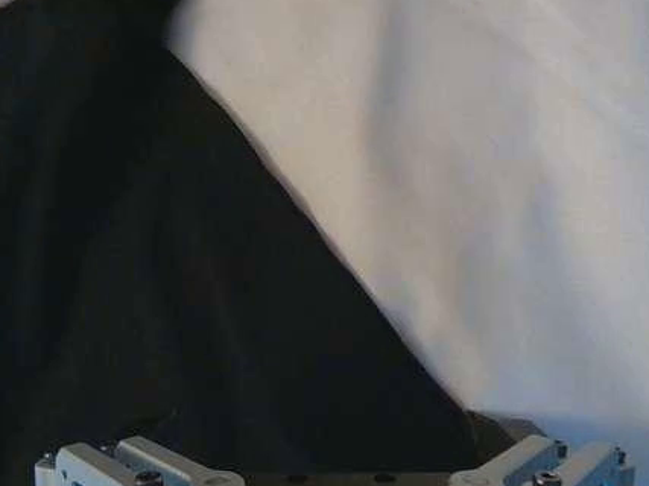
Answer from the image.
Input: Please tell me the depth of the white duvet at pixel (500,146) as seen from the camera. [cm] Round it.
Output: 25 centimeters
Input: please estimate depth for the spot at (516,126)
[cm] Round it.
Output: 25 centimeters
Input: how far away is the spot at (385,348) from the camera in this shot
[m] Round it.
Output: 0.25 meters
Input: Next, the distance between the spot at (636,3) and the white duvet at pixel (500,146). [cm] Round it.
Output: 9 centimeters
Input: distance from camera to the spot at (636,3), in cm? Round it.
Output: 26 centimeters
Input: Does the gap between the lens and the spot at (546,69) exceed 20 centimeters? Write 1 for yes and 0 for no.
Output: 1
